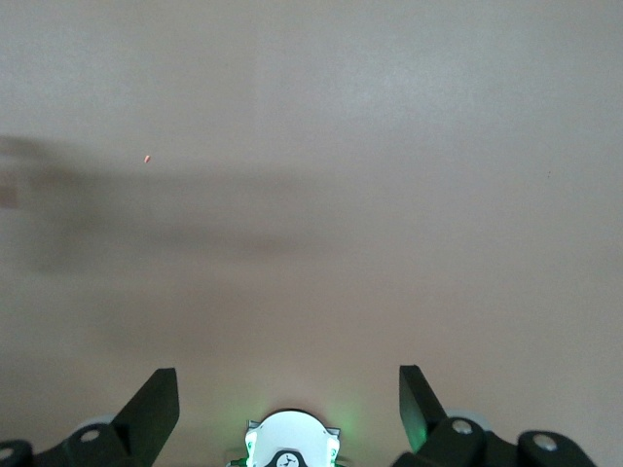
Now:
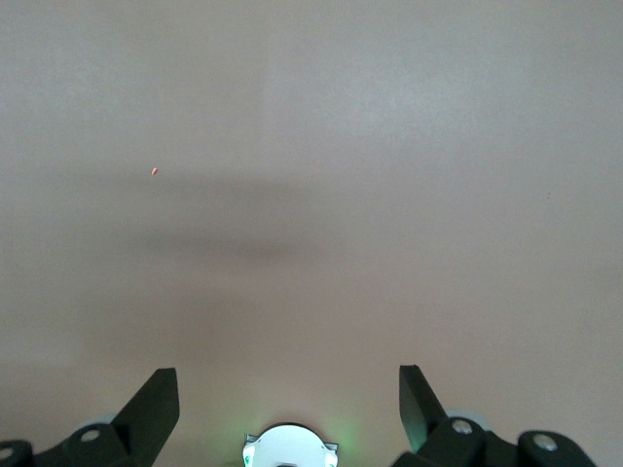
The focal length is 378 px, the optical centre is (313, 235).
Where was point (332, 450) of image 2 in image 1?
[334, 435]
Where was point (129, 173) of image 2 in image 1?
[122, 161]
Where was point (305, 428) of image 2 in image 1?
[306, 414]
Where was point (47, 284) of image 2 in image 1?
[45, 275]
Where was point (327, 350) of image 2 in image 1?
[326, 336]
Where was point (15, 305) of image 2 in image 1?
[14, 297]
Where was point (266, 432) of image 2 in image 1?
[268, 418]
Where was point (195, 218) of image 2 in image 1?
[189, 205]
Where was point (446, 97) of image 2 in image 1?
[442, 75]
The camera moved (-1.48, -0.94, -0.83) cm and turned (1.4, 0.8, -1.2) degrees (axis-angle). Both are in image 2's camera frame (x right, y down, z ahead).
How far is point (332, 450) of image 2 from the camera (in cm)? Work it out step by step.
Match in image 1: (334, 435)
Lens distortion: small
Without the rotation = (334, 435) rotated by (-1.4, -0.8, 1.2) degrees = (325, 447)
Shift in x = 325 - 332 = -7 px, too small to triangulate
Depth: about 75.3 cm
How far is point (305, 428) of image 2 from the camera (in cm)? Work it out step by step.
Match in image 1: (306, 414)
Lens distortion: small
Without the rotation = (306, 414) rotated by (-1.4, -0.8, 1.2) degrees = (297, 425)
Shift in x = 297 - 305 = -8 px, too small to triangulate
Depth: about 74.1 cm
